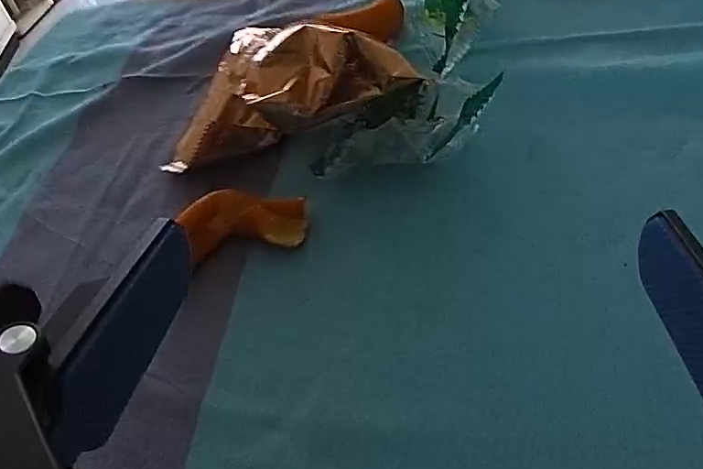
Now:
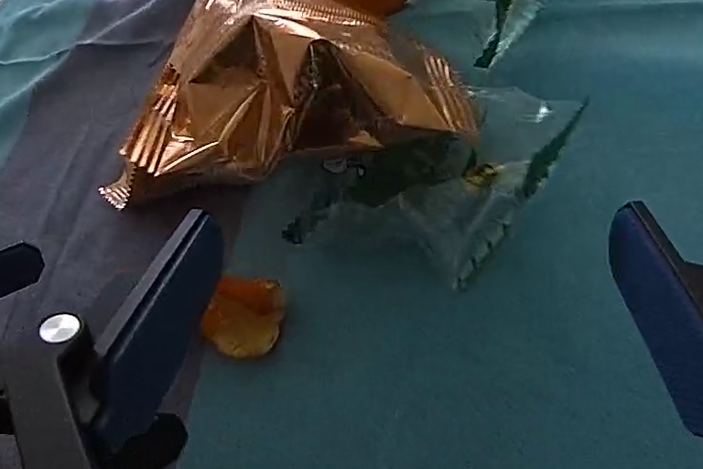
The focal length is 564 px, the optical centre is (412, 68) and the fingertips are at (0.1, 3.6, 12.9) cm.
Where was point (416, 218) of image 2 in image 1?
[404, 133]
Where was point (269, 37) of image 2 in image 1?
[314, 35]
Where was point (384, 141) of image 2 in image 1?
[385, 90]
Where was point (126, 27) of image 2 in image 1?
[166, 66]
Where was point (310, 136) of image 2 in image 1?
[336, 96]
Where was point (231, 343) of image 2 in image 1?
[274, 236]
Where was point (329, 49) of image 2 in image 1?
[354, 38]
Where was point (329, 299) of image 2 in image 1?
[340, 210]
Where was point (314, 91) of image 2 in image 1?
[342, 64]
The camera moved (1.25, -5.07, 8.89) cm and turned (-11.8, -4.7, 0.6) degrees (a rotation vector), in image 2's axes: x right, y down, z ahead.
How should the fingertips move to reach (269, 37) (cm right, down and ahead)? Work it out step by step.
Match in image 1: (314, 35)
Lens distortion: small
Corrected for the turn = (314, 35) rotated by (11.8, 4.7, -0.6) degrees = (358, -83)
Shift in y = -83 − 37 = -120 px
Pixels from centre = -83 − 68 = -151 px
Depth = (focal length × move down − pixels from centre × move ahead) / shift = (564 × (-5.07) − (-151) × 8.89) / (-120) = (-2859.48 − (-1342.39)) / (-120) = -1517.09 / (-120) = 12.6 cm
Right of the camera = (x − centre x) × depth / focal length = (269 − 412) × 12.6 / 564 = -3.2 cm
Down from the camera = (y − centre y) × depth / focal length = (37 − 68) × 12.6 / 564 = -0.7 cm
From the fingertips = (right, down, depth) − fingertips = (-3.2, -0.7, 12.6) − (0.1, 3.6, 12.9) = (-3.3, -4.3, -0.3) cm
Between the fingers? no
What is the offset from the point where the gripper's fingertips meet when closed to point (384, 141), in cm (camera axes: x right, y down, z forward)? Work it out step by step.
Match in image 1: (385, 90)
Lens distortion: small
Corrected for the turn = (385, 90) rotated by (11.8, 4.7, -0.6) degrees = (431, -27)
Shift in y = -27 − 141 = -168 px
Pixels from centre = -27 − 68 = -95 px
Depth = (focal length × move down − pixels from centre × move ahead) / shift = (564 × (-5.07) − (-95) × 8.89) / (-168) = (-2859.48 − (-844.55)) / (-168) = -2014.93 / (-168) = 12.0 cm
Right of the camera = (x − centre x) × depth / focal length = (384 − 412) × 12.0 / 564 = -0.6 cm
Down from the camera = (y − centre y) × depth / focal length = (141 − 68) × 12.0 / 564 = 1.6 cm
From the fingertips = (right, down, depth) − fingertips = (-0.6, 1.6, 12.0) − (0.1, 3.6, 12.9) = (-0.7, -2.0, -0.9) cm
Between the fingers? no
